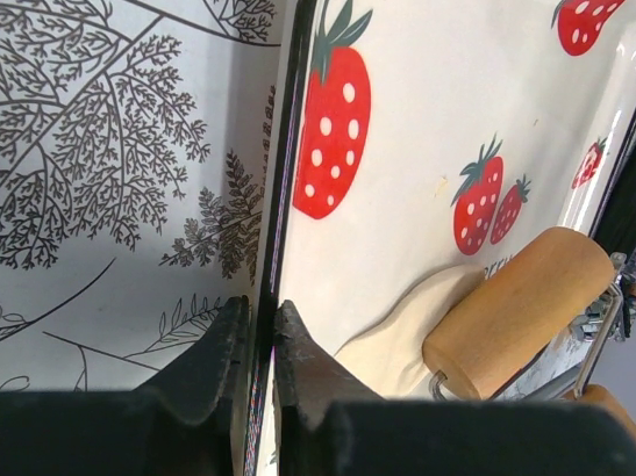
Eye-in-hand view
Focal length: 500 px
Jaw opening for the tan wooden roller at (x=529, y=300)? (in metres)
0.039 metres
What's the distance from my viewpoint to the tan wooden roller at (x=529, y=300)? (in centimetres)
24.0 centimetres
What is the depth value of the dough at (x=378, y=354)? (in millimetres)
223 millimetres
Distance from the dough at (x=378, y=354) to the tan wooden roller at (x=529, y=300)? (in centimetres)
8.2 centimetres
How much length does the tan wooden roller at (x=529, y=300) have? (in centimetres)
10.1 centimetres
